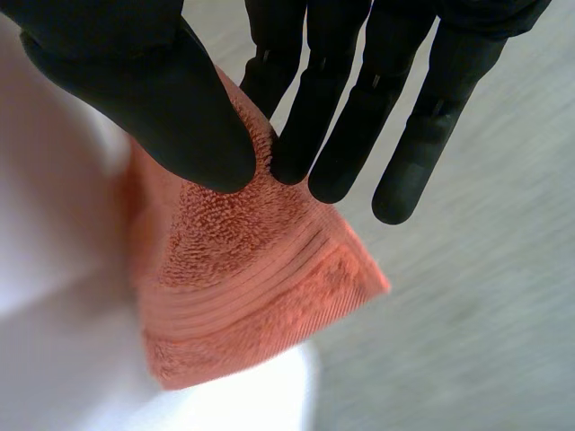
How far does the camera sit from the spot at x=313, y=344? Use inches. 25.3
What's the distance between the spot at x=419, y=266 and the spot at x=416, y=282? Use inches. 1.1
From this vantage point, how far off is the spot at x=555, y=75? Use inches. 19.6
